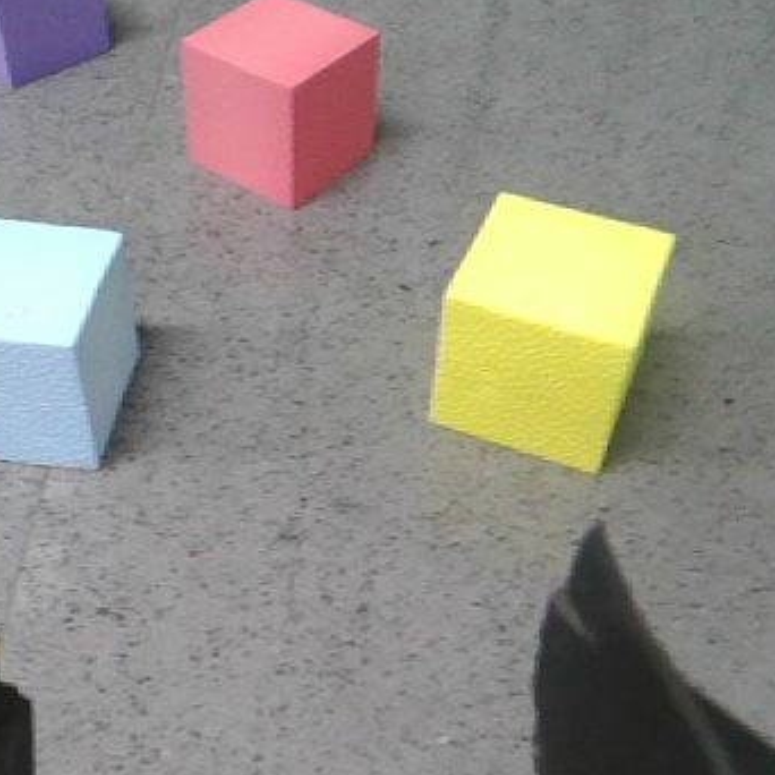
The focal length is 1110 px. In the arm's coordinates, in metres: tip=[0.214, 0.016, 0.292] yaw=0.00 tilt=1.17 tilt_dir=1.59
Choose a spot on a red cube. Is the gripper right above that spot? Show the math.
Red cube: at (282, 75)
Where the gripper would land: below the picture
Offset right in the picture ~ 0.002 m
Offset up in the picture ~ 0.351 m
Picture right, in the arm's axes = (cos(yaw), sin(yaw)) = (cos(0.00), sin(0.00)) = (1.000, 0.000)
Picture up, in the arm's axes = (-sin(yaw), cos(yaw)) = (0.000, 1.000)
Move = offset right * picture right + offset up * picture up = 0.002 * (1.000, 0.000) + 0.351 * (0.000, 1.000) = (0.002, 0.351) m
New position = tip + move = (0.214, 0.016) + (0.002, 0.351) = (0.216, 0.367) m
Distance to move = sqrt(0.002**2 + 0.351**2) = 0.351 m
Lined up (within 0.02 m)? 0.351 >= 0.02, so no
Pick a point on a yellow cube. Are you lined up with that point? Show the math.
Yellow cube: at (554, 288)
Where the gripper would land: below the picture
Offset right in the picture ~ 0.085 m
Offset up in the picture ~ 0.215 m
Picture right, in the arm's axes = (cos(yaw), sin(yaw)) = (cos(0.00), sin(0.00)) = (1.000, 0.000)
Picture up, in the arm's axes = (-sin(yaw), cos(yaw)) = (0.000, 1.000)
Move = offset right * picture right + offset up * picture up = 0.085 * (1.000, 0.000) + 0.215 * (0.000, 1.000) = (0.085, 0.215) m
New position = tip + move = (0.214, 0.016) + (0.085, 0.215) = (0.299, 0.231) m
Distance to move = sqrt(0.085**2 + 0.215**2) = 0.231 m
Lined up (within 0.02 m)? 0.231 >= 0.02, so no
